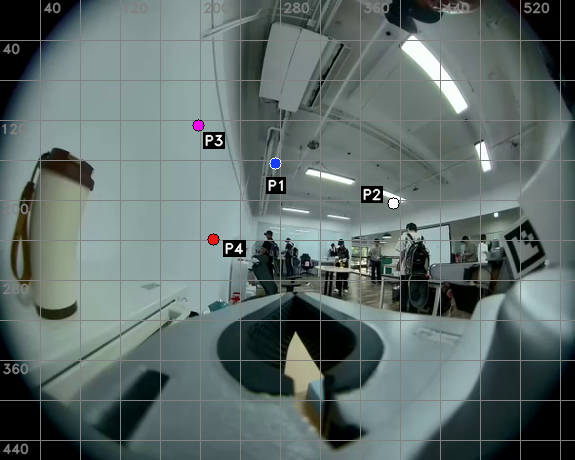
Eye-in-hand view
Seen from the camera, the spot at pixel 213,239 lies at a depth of 4.2 ft.
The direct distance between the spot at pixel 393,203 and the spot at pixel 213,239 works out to 21.5 ft.
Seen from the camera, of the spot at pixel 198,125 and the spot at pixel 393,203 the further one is the spot at pixel 393,203.
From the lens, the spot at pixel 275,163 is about 8.3 ft away.
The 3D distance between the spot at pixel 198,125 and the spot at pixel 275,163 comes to 6.7 ft.
